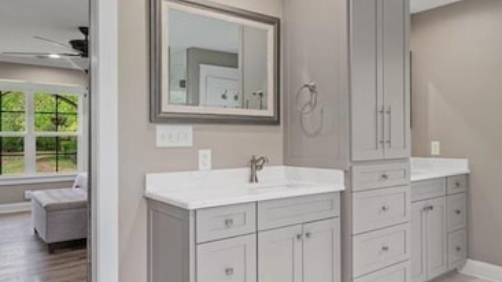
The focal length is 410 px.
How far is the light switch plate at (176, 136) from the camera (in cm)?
232.6
